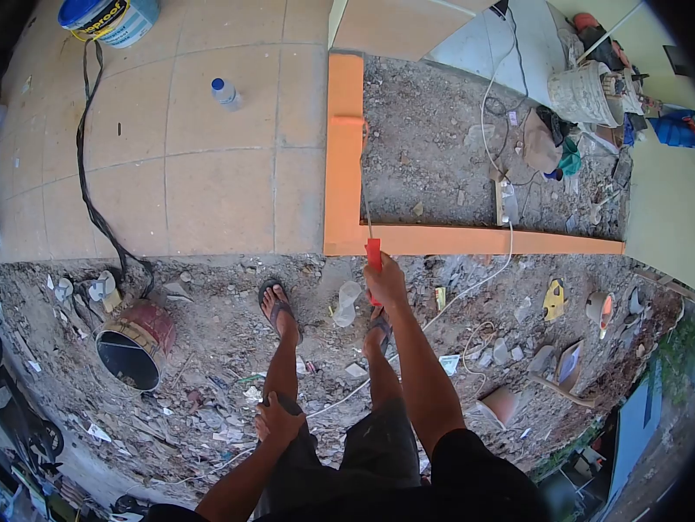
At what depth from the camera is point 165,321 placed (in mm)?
873

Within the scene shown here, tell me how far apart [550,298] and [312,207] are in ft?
5.100

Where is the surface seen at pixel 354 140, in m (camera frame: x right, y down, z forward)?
(0.028, -0.385, 0.799)

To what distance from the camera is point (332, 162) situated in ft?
2.692

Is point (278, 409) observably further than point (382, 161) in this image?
No

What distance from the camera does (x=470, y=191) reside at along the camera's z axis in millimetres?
1036

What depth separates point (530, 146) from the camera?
1028mm

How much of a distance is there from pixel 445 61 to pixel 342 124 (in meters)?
0.530

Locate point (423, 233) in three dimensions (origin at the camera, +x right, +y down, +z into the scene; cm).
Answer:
(31.4, -11.3, 107.3)

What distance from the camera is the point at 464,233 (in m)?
1.109

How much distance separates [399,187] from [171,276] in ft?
3.126

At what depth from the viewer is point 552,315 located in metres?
1.347

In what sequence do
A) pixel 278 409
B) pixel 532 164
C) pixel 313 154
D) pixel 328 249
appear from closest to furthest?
pixel 278 409
pixel 313 154
pixel 328 249
pixel 532 164

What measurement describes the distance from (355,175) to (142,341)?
0.921 metres

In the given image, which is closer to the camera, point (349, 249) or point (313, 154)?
point (313, 154)

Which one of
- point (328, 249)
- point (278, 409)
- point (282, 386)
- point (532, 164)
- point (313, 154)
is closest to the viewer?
point (278, 409)

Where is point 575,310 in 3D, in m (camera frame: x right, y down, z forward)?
(1.684, 0.354, 1.403)

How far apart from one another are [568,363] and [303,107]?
240.5 cm

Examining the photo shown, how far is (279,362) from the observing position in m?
0.746

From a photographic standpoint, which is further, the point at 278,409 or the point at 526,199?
the point at 526,199

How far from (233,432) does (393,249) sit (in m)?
1.323

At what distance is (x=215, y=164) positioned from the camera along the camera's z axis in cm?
78.0

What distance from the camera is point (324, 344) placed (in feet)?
3.640
